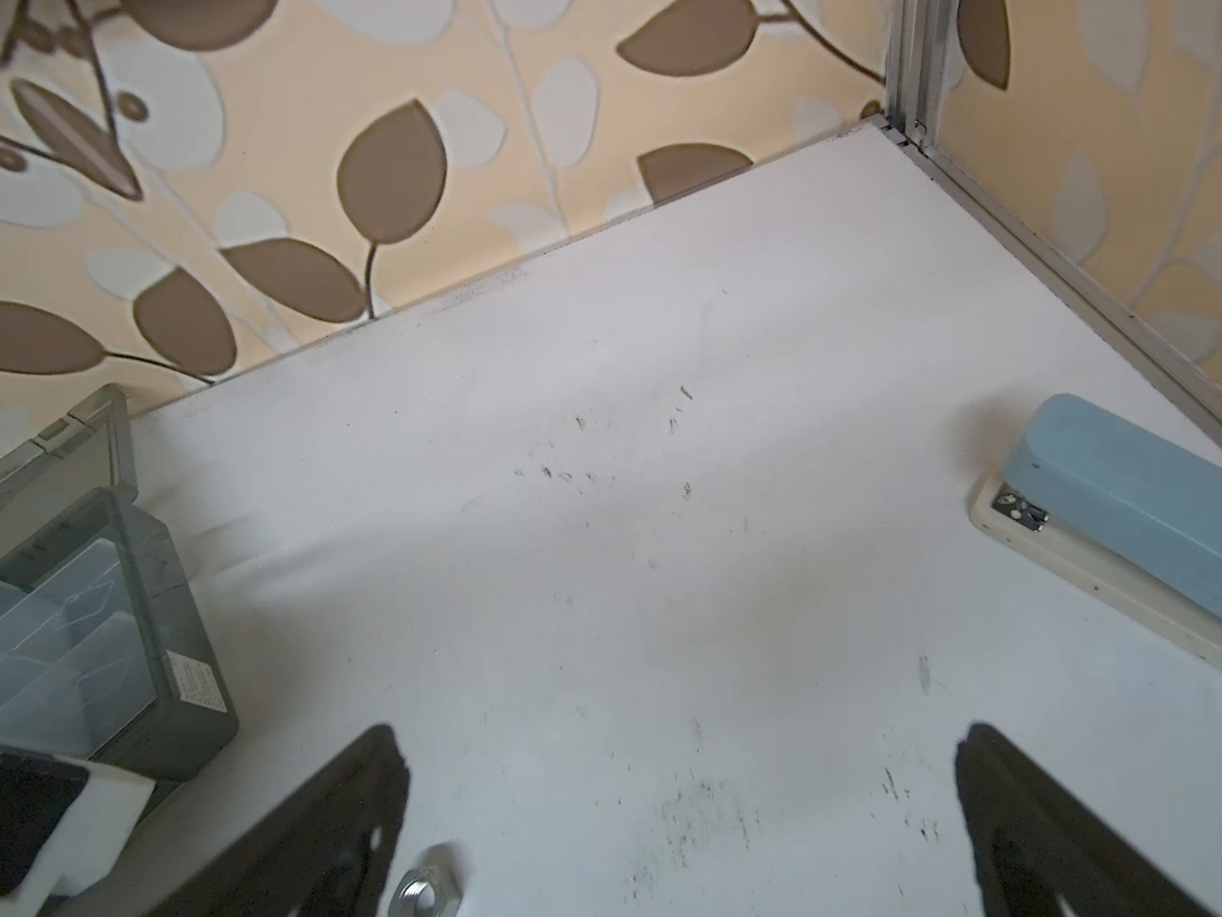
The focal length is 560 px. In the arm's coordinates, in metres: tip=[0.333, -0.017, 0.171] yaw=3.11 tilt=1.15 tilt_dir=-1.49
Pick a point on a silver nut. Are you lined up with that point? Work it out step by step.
Silver nut: at (425, 903)
Going straight down, the gripper lands at: (777, 850)
Gap right in the image ≈ -0.149 m
Gap up in the image ≈ -0.017 m
Image right, in the arm's axes = (cos(yaw), sin(yaw)) = (cos(3.11), sin(3.11)) = (-1.000, 0.032)
Image up, in the arm's axes = (-sin(yaw), cos(yaw)) = (-0.032, -1.000)
Move = gap right × image right + gap up × image up = -0.149 × (-1.000, 0.032) + (-0.017) × (-0.032, -1.000) = (0.150, 0.012) m
New position = tip + move = (0.333, -0.017) + (0.150, 0.012) = (0.483, -0.005) m
Length of the move = √(0.150² + 0.012²) = 0.150 m
Lined up (within 0.02 m)? 0.150 ≥ 0.02, so no
